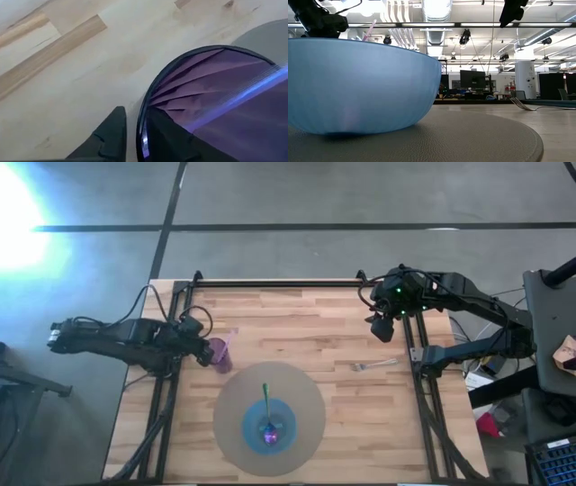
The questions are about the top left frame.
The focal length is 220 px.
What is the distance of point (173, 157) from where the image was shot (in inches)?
2.79

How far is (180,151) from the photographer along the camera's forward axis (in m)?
0.067

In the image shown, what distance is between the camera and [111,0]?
0.276m

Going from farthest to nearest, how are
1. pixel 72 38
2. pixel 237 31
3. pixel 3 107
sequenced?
pixel 237 31 > pixel 72 38 > pixel 3 107

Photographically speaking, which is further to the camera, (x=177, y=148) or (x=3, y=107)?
(x=3, y=107)

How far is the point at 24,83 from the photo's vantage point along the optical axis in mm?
229

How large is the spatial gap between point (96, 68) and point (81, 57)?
0.071 feet

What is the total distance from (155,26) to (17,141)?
0.700 ft

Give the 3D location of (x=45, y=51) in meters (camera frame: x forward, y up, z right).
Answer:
(0.242, 0.035, -0.116)

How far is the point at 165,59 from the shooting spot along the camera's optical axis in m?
0.276

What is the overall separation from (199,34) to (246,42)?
67mm

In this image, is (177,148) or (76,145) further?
(76,145)

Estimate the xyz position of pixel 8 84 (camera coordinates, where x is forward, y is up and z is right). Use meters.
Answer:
(0.224, -0.004, -0.151)

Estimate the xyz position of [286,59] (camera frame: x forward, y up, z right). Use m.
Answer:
(0.318, 0.030, 0.196)

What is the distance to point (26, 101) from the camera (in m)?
0.225

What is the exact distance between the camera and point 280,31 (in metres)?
0.326

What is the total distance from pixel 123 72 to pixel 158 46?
2.25 inches

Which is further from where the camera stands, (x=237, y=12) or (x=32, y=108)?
(x=237, y=12)

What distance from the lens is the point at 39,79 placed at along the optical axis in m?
0.234

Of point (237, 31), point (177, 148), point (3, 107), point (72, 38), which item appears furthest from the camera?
point (237, 31)

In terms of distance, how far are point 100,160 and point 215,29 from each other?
298mm

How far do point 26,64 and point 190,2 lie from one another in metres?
0.229

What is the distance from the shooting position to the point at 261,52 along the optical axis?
1.020 ft
